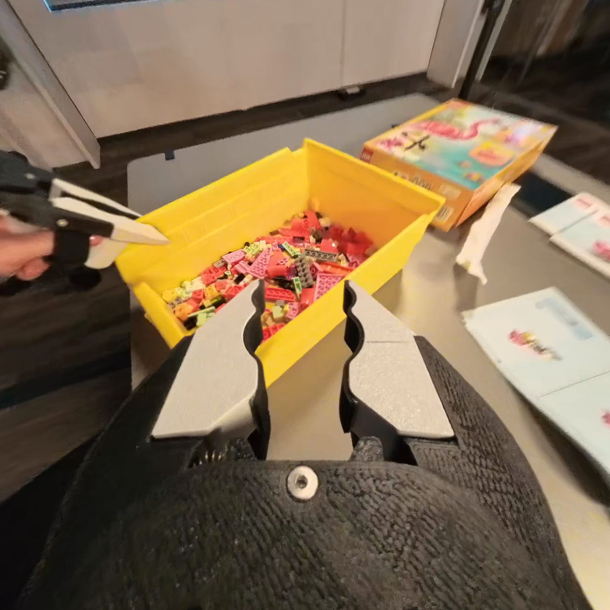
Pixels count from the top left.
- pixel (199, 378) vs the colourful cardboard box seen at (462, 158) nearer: pixel (199, 378)
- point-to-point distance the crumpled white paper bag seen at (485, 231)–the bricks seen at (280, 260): 11.5 inches
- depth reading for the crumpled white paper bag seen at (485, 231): 14.3 inches
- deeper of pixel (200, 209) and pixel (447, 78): pixel (447, 78)
